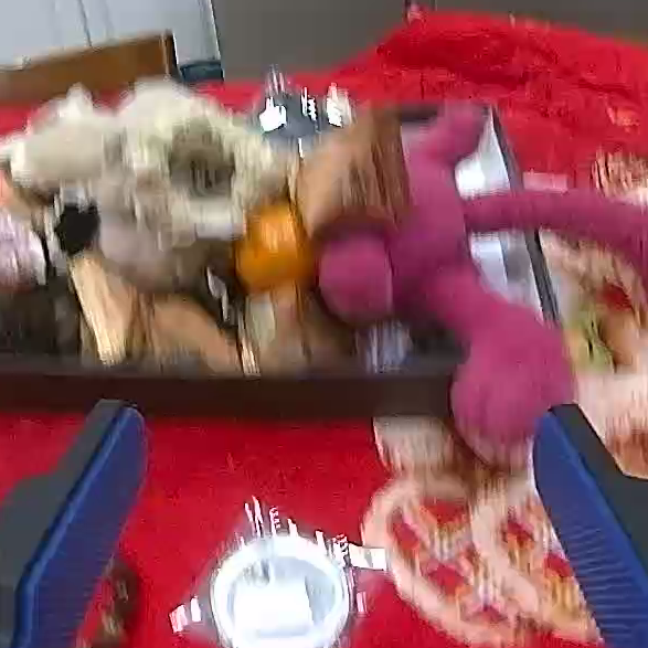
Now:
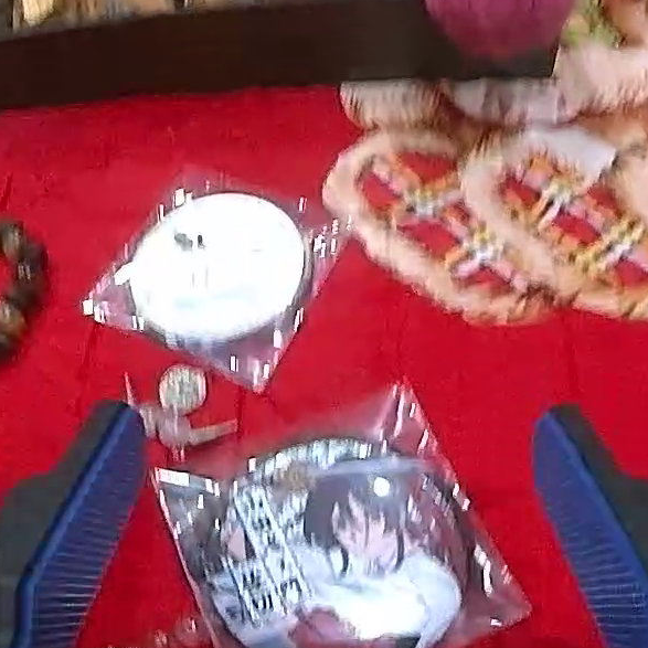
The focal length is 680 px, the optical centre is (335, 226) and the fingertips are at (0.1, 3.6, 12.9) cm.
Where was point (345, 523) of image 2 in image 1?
out of view
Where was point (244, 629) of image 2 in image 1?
out of view
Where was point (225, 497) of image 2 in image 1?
out of view
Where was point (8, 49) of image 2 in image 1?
[85, 382]
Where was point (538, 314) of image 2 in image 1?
[525, 643]
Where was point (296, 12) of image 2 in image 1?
[340, 384]
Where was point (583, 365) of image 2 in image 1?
out of view
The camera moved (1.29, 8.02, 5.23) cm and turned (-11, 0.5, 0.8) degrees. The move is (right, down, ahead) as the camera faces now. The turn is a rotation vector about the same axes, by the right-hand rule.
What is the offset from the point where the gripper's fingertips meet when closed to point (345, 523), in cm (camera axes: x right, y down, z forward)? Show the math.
Same point in image 1: out of view, so can't triangulate
Depth by eye ≈ 13.4 cm
Right of the camera ≈ 0.2 cm
Down from the camera ≈ 6.3 cm
From the fingertips = (right, down, depth) - fingertips = (0.2, 6.3, 13.4) - (0.1, 3.6, 12.9) = (0.1, 2.7, 0.5) cm
Between the fingers? no
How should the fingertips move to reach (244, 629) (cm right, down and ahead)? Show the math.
Same point in image 1: out of view, so can't triangulate
Depth by eye ≈ 11.9 cm
Right of the camera ≈ -1.8 cm
Down from the camera ≈ 8.1 cm
From the fingertips = (right, down, depth) - fingertips = (-1.8, 8.1, 11.9) - (0.1, 3.6, 12.9) = (-1.9, 4.5, -1.0) cm
Between the fingers? no
